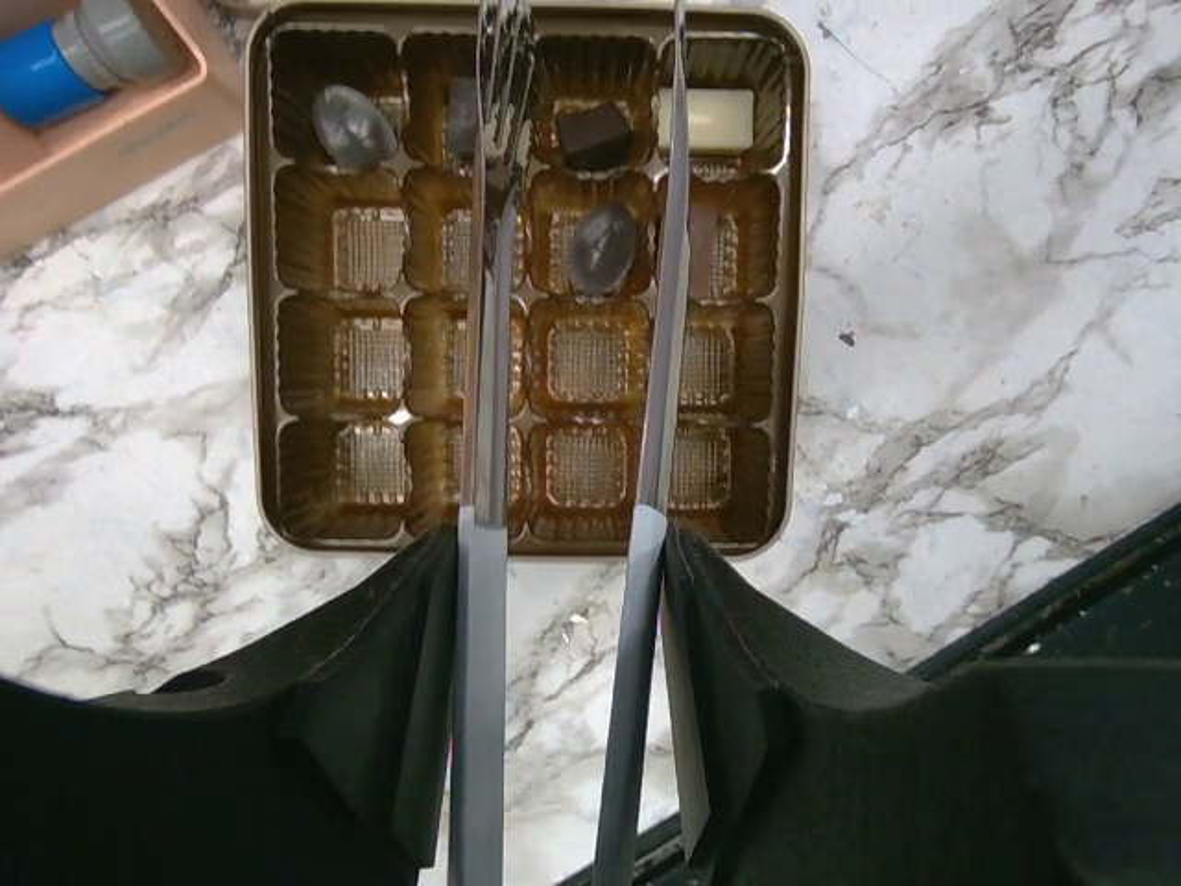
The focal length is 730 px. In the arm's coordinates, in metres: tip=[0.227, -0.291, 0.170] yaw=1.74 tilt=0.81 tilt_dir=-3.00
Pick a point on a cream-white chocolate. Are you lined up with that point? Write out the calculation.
Cream-white chocolate: at (720, 111)
Where the gripper would land if lowered straight down: (570, 476)
Error right in the picture ≈ 0.057 m
Error up in the picture ≈ 0.139 m
Picture right, in the arm's axes = (cos(yaw), sin(yaw)) = (cos(1.74), sin(1.74)) = (-0.168, 0.986)
Picture up, in the arm's axes = (-sin(yaw), cos(yaw)) = (-0.986, -0.168)
Move = error right * picture right + error up * picture up = 0.057 * (-0.168, 0.986) + 0.139 * (-0.986, -0.168) = (-0.147, 0.033) m
New position = tip + move = (0.227, -0.291) + (-0.147, 0.033) = (0.080, -0.258) m
Length of the move = sqrt((-0.147)^2 + 0.033^2) = 0.151 m
Lined up (within 0.02 m)? 0.151 >= 0.02, so no
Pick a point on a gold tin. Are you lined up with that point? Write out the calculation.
Gold tin: at (358, 253)
Where the gripper would land if lowered straight down: (570, 476)
Error right in the picture ≈ -0.084 m
Error up in the picture ≈ 0.090 m
Picture right, in the arm's axes = (cos(yaw), sin(yaw)) = (cos(1.74), sin(1.74)) = (-0.168, 0.986)
Picture up, in the arm's axes = (-sin(yaw), cos(yaw)) = (-0.986, -0.168)
Move = error right * picture right + error up * picture up = -0.084 * (-0.168, 0.986) + 0.090 * (-0.986, -0.168) = (-0.075, -0.098) m
New position = tip + move = (0.227, -0.291) + (-0.075, -0.098) = (0.152, -0.389) m
Length of the move = sqrt((-0.075)^2 + (-0.098)^2) = 0.123 m
Lined up (within 0.02 m)? 0.123 >= 0.02, so no
